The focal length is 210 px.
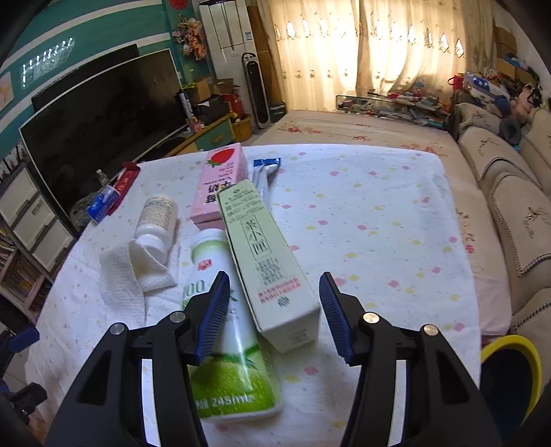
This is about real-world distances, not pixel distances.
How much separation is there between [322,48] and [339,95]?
644 mm

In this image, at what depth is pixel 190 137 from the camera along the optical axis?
156.5 centimetres

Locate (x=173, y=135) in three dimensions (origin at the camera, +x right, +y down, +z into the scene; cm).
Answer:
(-91.4, -81.5, 165.6)

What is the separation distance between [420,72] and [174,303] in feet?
9.176

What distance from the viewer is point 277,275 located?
103 millimetres

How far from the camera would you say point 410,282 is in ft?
0.496

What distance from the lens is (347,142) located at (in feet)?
4.742

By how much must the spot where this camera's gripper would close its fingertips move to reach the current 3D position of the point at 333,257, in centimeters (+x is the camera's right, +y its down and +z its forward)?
(5.4, -0.7, 5.6)

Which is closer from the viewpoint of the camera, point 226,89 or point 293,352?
point 293,352

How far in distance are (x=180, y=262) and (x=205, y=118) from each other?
188.9cm

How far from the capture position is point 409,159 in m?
0.237

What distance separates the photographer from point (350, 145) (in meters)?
0.274

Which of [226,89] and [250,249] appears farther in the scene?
[226,89]

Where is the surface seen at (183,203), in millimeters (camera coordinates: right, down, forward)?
(-130, -31, 285)

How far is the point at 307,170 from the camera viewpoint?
265 millimetres

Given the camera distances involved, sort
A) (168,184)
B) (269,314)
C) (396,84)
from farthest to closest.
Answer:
1. (396,84)
2. (168,184)
3. (269,314)

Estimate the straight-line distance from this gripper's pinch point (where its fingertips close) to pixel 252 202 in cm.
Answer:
5.8

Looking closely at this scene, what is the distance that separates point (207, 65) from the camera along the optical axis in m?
1.863

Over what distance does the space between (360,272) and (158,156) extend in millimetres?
1664

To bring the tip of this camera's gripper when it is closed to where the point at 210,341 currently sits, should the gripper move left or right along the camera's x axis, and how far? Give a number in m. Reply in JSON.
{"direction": "left", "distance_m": 0.028}

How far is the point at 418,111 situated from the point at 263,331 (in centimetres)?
242.6

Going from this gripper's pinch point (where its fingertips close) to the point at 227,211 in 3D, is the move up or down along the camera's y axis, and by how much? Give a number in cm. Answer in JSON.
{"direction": "up", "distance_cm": 4.6}

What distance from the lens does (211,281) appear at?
129mm

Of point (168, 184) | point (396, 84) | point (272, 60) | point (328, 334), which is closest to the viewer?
point (328, 334)

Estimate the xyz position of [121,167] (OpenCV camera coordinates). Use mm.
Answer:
(-1193, -454, 1306)

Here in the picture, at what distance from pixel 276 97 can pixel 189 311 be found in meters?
2.765

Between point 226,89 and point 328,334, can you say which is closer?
point 328,334
